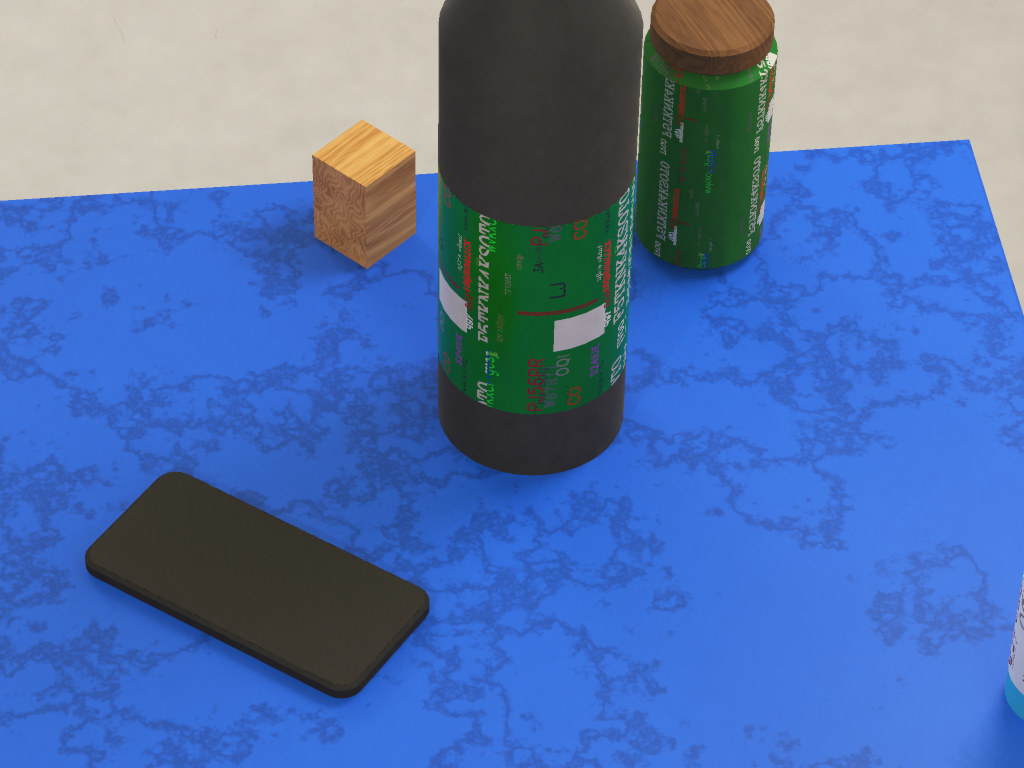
Am I right that the spot at <641, 1> is closer to the camera than the jar located at <705, 130>, or not?
A: No
B: Yes

A

Guess how far the phone located at <258, 584> is from the lens.
A: 0.35 m
B: 0.16 m
C: 1.66 m
D: 0.76 m

C

Let me know the depth of the spot at <223, 525>.
A: 1.68 m
B: 2.80 m

A

Work out how far the spot at <804, 435> is from the camera's viewpoint.
A: 0.82 m
B: 1.74 m
C: 3.68 m

B

Estimate the distance that separates the block located at <364, 193> and the phone located at <258, 584>.
A: 0.23 m
B: 0.38 m

A

